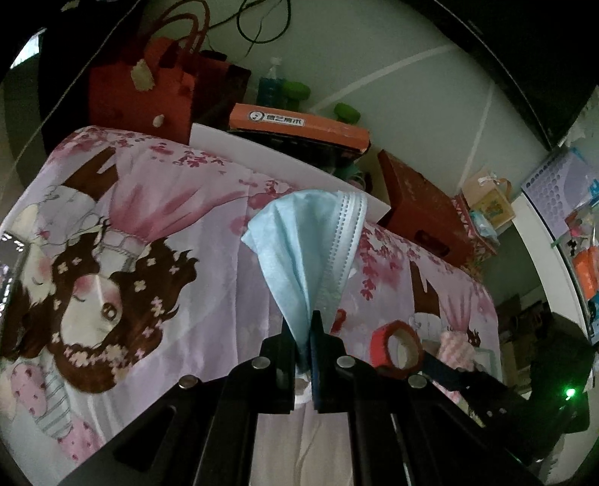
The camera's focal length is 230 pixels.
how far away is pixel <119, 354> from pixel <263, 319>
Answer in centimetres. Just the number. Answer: 15.9
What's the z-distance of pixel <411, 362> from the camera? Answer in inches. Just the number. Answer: 6.5
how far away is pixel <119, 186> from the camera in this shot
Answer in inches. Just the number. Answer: 9.5
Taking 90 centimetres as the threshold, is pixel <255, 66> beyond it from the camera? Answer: No
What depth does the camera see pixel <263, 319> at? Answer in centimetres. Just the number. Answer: 23.9
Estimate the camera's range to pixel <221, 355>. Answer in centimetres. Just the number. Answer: 19.7
